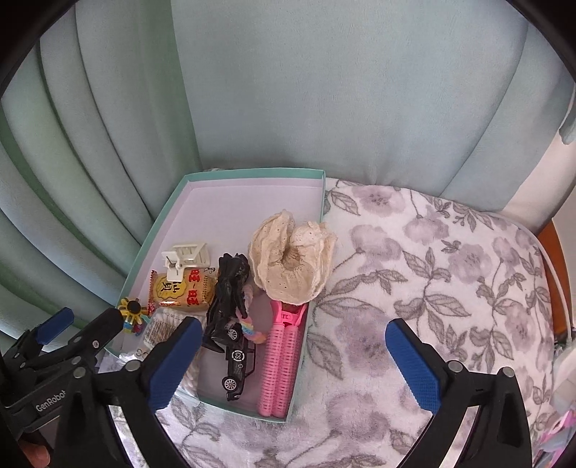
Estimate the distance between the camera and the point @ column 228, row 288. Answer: 19.4 cm
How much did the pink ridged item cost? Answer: Can't tell from the photo.
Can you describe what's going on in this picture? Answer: A shallow box with a teal rim sits on a cloth printed with flowers and leaves, holding a jumble of small items. Pale grey-green curtains hang behind it. Black gripper parts with blue pads reach in from the bottom corners.
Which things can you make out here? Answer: I can see a teal-rimmed box holding a crumpled tan paper cup, a pink ridged item, a shiny orange-brown packet, a black bundle, a small cream item and a crinkly clear wrapper, plus a floral cloth, curtains and black-and-blue gripper parts.
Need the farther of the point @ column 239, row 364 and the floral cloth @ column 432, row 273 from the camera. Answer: the floral cloth
